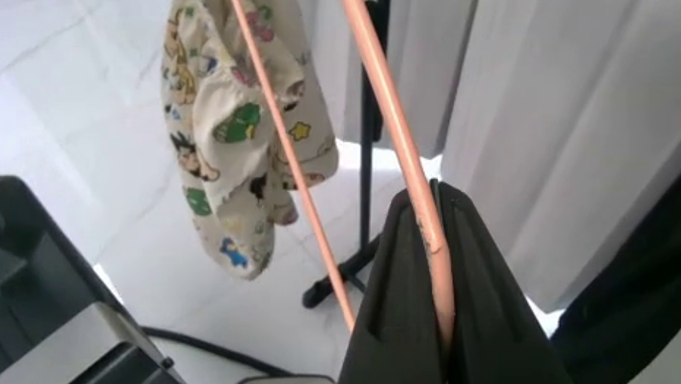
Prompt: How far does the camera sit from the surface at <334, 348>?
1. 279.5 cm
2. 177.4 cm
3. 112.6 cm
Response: 3.

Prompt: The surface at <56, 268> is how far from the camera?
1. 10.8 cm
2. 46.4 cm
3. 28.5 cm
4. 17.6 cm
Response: 2.

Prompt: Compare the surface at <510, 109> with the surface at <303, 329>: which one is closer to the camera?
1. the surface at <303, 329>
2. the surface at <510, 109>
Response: 2.

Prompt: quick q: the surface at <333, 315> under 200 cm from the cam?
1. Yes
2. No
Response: 1.

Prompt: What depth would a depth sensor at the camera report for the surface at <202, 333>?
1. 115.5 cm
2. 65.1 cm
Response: 1.

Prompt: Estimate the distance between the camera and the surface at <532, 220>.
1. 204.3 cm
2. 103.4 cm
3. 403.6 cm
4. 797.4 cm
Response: 2.

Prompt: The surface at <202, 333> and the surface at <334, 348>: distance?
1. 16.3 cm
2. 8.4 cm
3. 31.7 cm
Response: 3.

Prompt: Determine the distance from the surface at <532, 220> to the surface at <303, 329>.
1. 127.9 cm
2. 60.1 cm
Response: 2.

